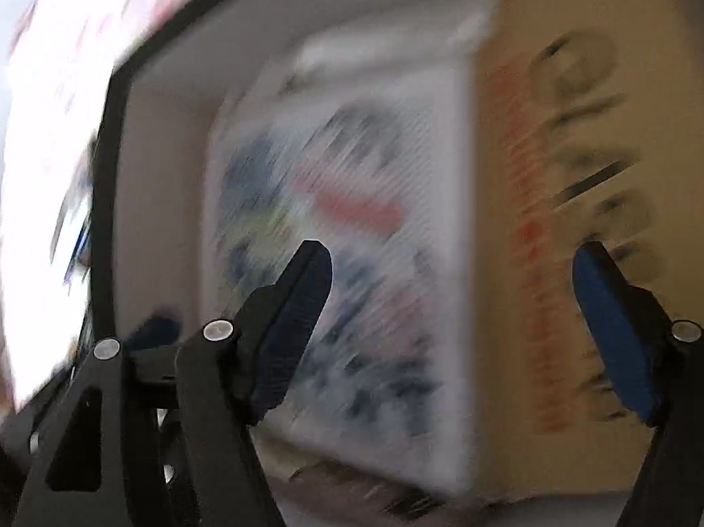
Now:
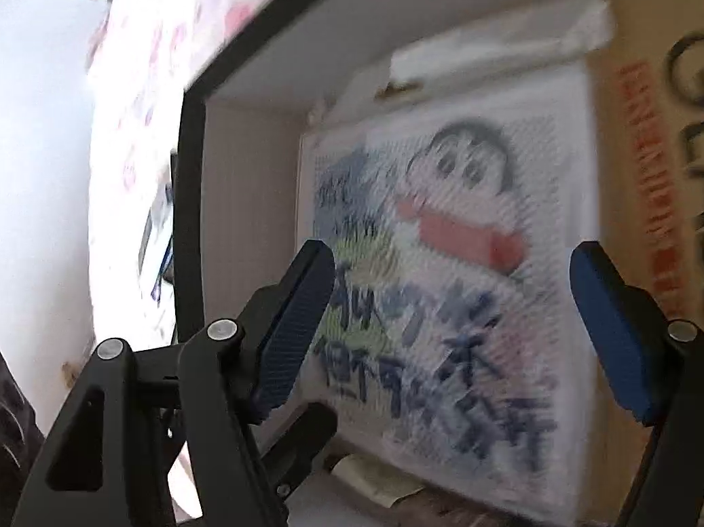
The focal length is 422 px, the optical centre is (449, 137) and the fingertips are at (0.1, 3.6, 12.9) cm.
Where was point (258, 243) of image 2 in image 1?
[166, 225]
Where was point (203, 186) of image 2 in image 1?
[120, 170]
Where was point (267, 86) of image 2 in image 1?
[187, 73]
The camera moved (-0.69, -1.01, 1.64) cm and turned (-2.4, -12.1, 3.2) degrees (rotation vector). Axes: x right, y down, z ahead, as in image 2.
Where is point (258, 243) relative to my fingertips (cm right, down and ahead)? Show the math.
Same point in image 1: (166, 225)
Lens distortion: too large to triangulate
Estimated depth ≈ 24.2 cm
Right of the camera ≈ -12.1 cm
Down from the camera ≈ 6.7 cm
From the fingertips = (right, down, depth) − fingertips = (-12.1, 6.7, 24.2) − (0.1, 3.6, 12.9) = (-12.2, 3.1, 11.3) cm
Would the fingertips close on that exact spot? no
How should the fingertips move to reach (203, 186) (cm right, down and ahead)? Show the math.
Same point in image 1: (120, 170)
Lens distortion: too large to triangulate
Estimated depth ≈ 22.3 cm
Right of the camera ≈ -14.9 cm
Down from the camera ≈ 2.9 cm
From the fingertips = (right, down, depth) − fingertips = (-14.9, 2.9, 22.3) − (0.1, 3.6, 12.9) = (-15.0, -0.7, 9.4) cm
Would the fingertips close on that exact spot? no
